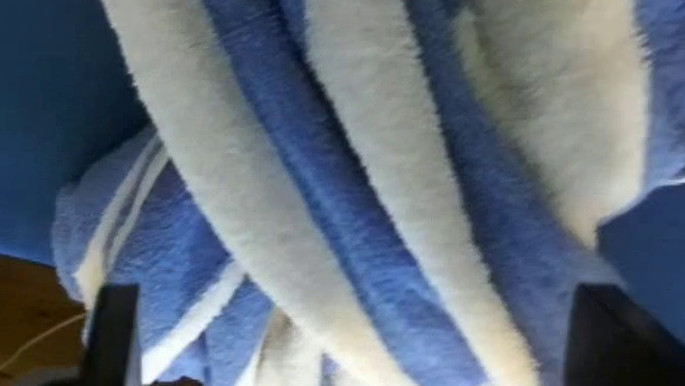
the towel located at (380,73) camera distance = 0.244 m
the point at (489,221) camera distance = 0.263 m
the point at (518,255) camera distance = 0.266 m
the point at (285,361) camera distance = 0.371 m
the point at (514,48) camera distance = 0.256 m
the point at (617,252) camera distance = 0.364 m
